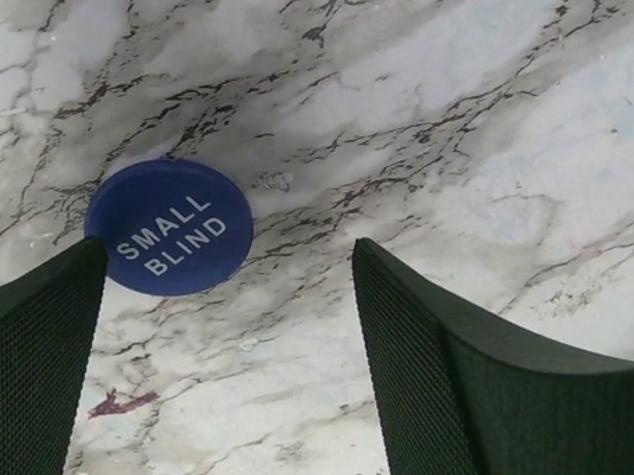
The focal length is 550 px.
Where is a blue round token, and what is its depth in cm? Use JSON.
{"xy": [172, 220], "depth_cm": 15.2}
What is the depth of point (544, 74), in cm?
14.3
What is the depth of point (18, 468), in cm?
9.4
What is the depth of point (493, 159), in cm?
15.6
